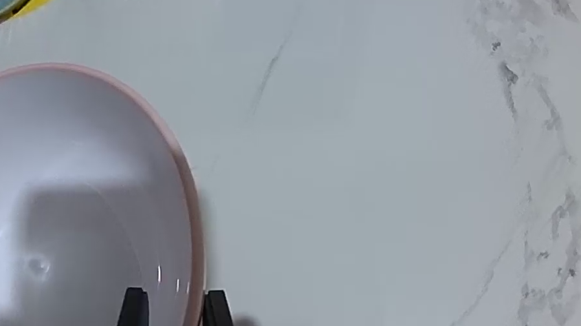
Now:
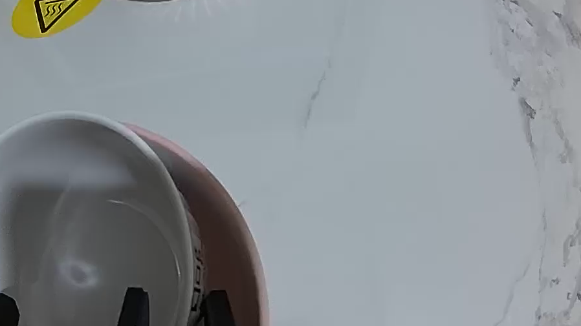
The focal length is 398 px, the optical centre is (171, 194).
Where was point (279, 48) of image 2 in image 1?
[239, 17]
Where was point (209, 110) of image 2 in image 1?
[165, 79]
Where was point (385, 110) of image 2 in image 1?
[348, 75]
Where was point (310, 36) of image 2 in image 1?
[273, 5]
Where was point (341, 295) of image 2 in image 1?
[297, 265]
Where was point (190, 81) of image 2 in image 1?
[148, 53]
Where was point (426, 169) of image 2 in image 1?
[393, 134]
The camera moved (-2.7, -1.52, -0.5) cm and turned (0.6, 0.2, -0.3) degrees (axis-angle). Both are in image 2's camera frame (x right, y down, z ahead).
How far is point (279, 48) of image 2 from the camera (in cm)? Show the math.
Same point in image 1: (239, 17)
Lens distortion: too large to triangulate
Estimated depth ≈ 24.2 cm
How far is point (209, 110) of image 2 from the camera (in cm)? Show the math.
Same point in image 1: (165, 79)
Lens distortion: small
Corrected for the turn = (165, 79) rotated by (-0.6, -0.2, 0.3) degrees = (164, 83)
Disparity in x = 164 - 209 = -45 px
Pixels from centre = 164 - 171 = -7 px
Depth = (focal length × move right - pixels from centre × move ahead) / disparity = (398 × (-2.7) - (-7) × (-0.5)) / (-45) = (-1074.6 - 3.5) / (-45) = -1078.1 / (-45) = 24.0 cm
